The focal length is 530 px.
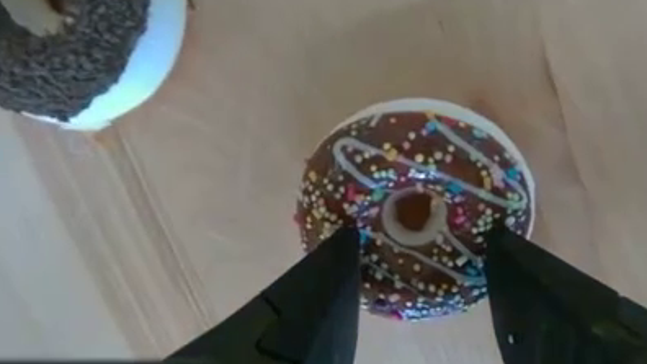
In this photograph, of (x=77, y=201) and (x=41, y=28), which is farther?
(x=77, y=201)

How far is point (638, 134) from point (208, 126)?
0.313 ft

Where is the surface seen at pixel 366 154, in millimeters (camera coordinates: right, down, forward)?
(8, -5, 98)

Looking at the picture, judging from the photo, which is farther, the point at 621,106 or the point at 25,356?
the point at 25,356

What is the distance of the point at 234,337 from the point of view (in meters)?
0.07

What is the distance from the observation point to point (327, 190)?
102mm

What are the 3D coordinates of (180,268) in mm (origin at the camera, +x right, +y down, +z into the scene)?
(-35, 21, 137)

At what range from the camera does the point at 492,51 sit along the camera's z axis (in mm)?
108

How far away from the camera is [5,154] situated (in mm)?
133

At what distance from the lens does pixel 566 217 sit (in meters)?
0.12

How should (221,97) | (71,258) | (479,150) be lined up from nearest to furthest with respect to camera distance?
(479,150), (221,97), (71,258)

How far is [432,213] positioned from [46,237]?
97 millimetres

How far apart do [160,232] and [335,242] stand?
0.06 meters

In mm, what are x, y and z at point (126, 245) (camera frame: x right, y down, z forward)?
(-48, 16, 137)

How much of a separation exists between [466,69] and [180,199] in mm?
73

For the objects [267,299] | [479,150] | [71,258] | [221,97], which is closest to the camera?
[267,299]

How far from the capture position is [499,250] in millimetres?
95

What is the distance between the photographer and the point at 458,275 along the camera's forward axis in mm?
101

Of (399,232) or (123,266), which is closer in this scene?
(399,232)

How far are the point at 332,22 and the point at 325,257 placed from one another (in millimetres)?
51

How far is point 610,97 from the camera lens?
10.7cm

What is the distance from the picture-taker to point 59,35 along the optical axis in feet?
0.33
